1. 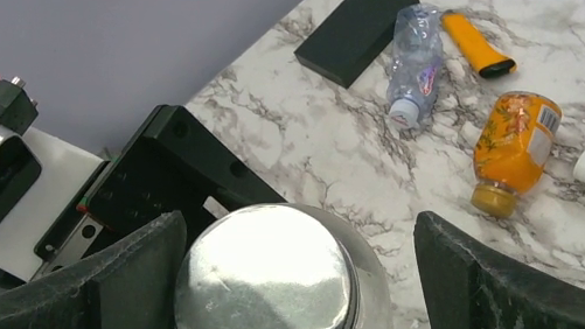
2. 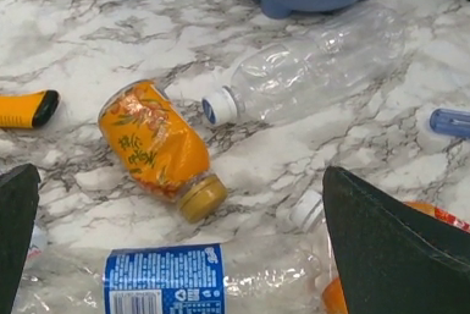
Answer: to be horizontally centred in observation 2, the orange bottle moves right.
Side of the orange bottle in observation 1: right.
